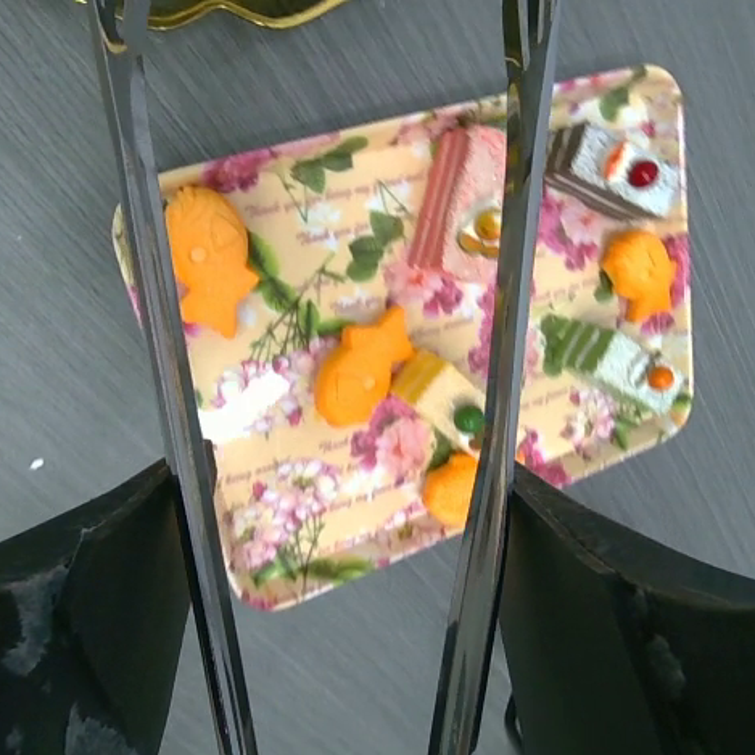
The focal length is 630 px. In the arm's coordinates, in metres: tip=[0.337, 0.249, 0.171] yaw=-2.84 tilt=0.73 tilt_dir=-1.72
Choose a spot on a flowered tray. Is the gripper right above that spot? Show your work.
Flowered tray: at (317, 503)
Going straight down, the gripper lands at: (227, 354)
Error right in the image ≈ 0.043 m
Error up in the image ≈ -0.080 m
Image right, in the arm's axes = (cos(yaw), sin(yaw)) = (cos(-2.84), sin(-2.84)) = (-0.955, -0.297)
Image up, in the arm's axes = (-sin(yaw), cos(yaw)) = (0.297, -0.955)
Move = error right × image right + error up × image up = 0.043 × (-0.955, -0.297) + (-0.080) × (0.297, -0.955) = (-0.065, 0.064) m
Goal = tip + move = (0.337, 0.249) + (-0.065, 0.064) = (0.272, 0.313) m
Distance to move = √((-0.065)² + 0.064²) = 0.091 m
Lined up (within 0.02 m)? 0.091 ≥ 0.02, so no
